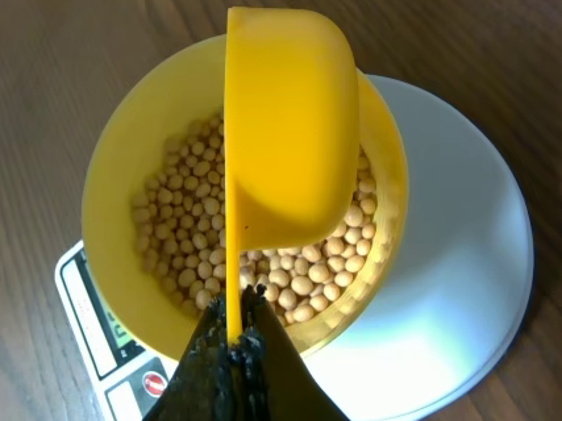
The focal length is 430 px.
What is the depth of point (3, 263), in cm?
28.7
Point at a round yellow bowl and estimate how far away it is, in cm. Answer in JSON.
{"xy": [174, 98], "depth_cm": 18.1}
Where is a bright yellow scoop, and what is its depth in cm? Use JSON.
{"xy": [291, 79], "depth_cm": 10.0}
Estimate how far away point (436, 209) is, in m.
0.16
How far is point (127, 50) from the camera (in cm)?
29.0
